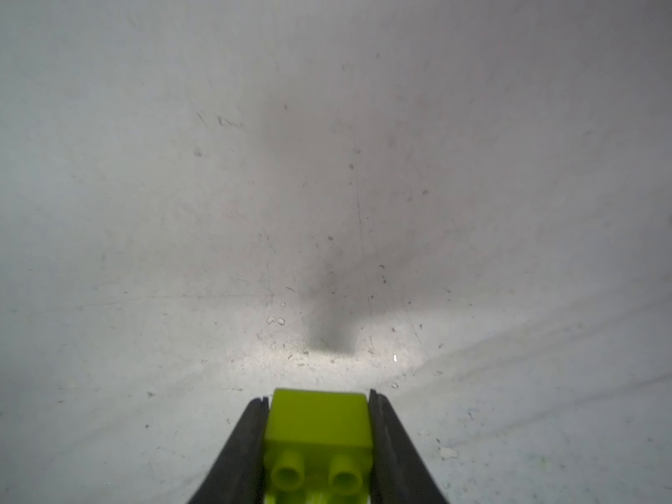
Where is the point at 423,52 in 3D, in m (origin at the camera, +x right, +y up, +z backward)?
(0.032, 0.069, -0.107)

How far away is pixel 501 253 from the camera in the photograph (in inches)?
4.77

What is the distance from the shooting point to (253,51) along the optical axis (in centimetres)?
10.9

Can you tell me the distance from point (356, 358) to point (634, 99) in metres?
0.140

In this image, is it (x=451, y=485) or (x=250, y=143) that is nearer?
(x=250, y=143)

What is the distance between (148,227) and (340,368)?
0.109m

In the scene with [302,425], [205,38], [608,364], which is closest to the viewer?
[302,425]

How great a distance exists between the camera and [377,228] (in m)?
0.121

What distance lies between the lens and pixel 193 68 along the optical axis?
11.0cm

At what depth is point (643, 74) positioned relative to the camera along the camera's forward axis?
4.19 inches

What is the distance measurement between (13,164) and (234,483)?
0.543 ft

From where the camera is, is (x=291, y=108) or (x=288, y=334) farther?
(x=288, y=334)

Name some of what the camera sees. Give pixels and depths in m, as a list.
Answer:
- small lime-green brick [318, 423]: 0.081 m

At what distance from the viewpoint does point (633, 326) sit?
0.411 feet

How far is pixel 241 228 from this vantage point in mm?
123

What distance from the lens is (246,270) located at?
127mm

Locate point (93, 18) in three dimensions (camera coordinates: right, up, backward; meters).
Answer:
(-0.098, 0.088, -0.107)

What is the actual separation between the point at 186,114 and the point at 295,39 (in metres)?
0.052
